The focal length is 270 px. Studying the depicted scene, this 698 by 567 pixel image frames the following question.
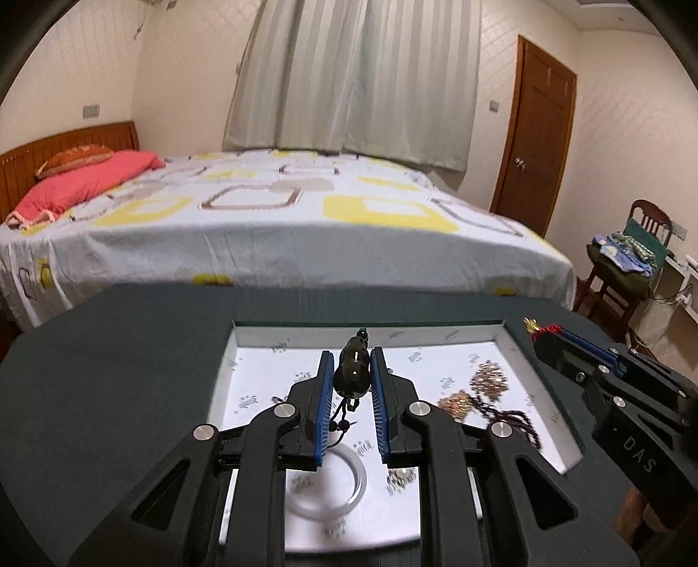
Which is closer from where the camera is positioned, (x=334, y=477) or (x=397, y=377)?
(x=397, y=377)

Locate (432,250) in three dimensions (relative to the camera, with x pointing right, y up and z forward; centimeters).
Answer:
(13.8, 7.3, 44.7)

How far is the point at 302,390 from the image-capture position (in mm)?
92

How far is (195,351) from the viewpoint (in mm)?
264

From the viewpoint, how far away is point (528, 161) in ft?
5.505

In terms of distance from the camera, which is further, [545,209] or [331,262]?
[545,209]

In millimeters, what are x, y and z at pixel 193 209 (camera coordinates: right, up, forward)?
(-331, 171, 467)

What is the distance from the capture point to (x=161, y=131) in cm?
129.0

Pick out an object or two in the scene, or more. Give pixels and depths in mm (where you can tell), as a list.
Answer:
- white patterned tray [262,349]: 271 mm
- white bangle [349,493]
- wooden chair [617,275]
- wooden door [537,131]: 1525 mm
- dark polished pendant [352,371]: 108 mm
- dark green round table [131,349]: 241 mm

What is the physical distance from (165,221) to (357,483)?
0.509 m

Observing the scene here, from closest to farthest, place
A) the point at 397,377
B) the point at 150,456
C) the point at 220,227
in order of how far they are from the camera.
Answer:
the point at 397,377, the point at 150,456, the point at 220,227

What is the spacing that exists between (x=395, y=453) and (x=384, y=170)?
1296 millimetres

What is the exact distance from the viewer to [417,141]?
1.533m

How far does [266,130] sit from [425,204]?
4.477 ft

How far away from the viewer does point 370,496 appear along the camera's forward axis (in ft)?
0.514

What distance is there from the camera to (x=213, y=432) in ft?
0.209

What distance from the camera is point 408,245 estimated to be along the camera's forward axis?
0.441 m

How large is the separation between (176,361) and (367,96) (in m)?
1.745
